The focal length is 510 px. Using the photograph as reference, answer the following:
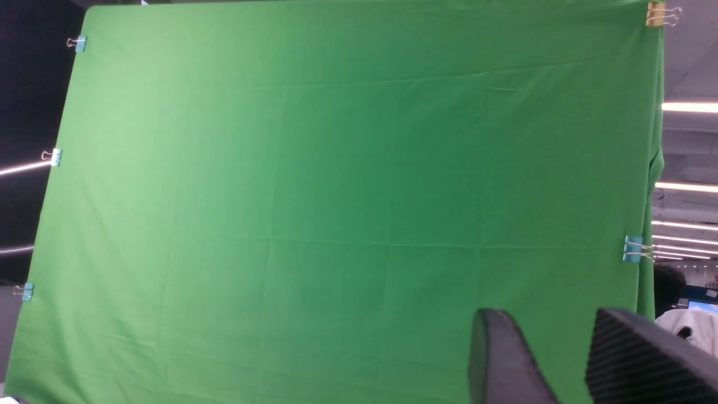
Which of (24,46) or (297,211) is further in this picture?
(24,46)

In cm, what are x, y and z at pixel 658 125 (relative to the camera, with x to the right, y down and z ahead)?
(34.9, -10.4, 61.8)

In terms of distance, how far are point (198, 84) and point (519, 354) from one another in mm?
816

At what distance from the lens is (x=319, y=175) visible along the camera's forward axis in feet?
2.404

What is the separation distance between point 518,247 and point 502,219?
40 mm

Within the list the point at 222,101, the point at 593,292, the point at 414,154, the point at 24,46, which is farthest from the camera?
the point at 24,46

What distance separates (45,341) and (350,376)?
522 millimetres

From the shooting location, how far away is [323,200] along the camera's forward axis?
2.380ft

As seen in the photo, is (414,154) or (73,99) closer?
(414,154)

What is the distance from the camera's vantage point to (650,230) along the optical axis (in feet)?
1.974

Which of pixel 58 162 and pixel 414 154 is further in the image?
pixel 58 162

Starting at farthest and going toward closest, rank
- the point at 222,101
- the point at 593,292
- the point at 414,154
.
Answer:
the point at 222,101, the point at 414,154, the point at 593,292

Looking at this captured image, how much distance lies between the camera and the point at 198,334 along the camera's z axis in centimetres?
75.1

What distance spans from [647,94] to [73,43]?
0.927 meters

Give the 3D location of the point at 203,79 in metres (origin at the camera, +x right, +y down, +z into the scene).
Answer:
(-0.264, -0.209, 0.813)

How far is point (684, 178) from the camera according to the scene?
12.251 feet

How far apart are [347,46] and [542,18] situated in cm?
27.1

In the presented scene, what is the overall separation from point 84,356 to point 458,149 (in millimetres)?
655

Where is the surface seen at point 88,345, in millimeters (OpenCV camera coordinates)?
(-441, 211, 802)

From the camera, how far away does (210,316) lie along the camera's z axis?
2.458 feet

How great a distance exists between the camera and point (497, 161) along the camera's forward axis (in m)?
0.664

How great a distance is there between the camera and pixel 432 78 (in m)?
0.705

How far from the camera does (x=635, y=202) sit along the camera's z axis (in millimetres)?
608
